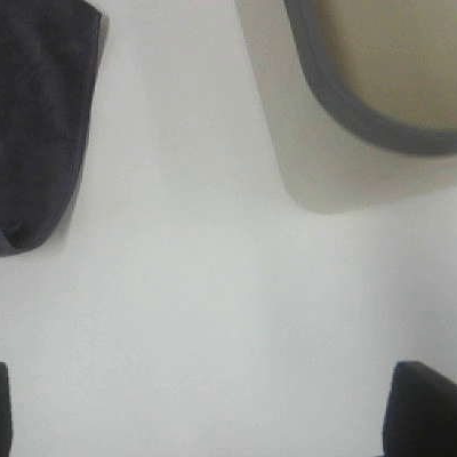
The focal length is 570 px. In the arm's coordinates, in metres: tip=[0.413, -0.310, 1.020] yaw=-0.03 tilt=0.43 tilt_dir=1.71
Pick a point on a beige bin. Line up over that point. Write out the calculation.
Beige bin: pixel (427, 96)
Spot straight below the gripper: (217, 322)
Offset right in the picture ≈ 0.152 m
Offset up in the picture ≈ 0.166 m
Picture right, in the arm's axes = (cos(yaw), sin(yaw)) = (cos(-0.03), sin(-0.03)) = (1.000, -0.030)
Picture up, in the arm's axes = (-sin(yaw), cos(yaw)) = (0.030, 1.000)
Move = offset right × picture right + offset up × picture up = 0.152 × (1.000, -0.030) + 0.166 × (0.030, 1.000) = (0.157, 0.161) m
New position = tip + move = (0.413, -0.310) + (0.157, 0.161) = (0.570, -0.149) m
Distance to move = √(0.157² + 0.161²) = 0.225 m
Lined up already (within 0.02 m)? 0.225 ≥ 0.02, so no
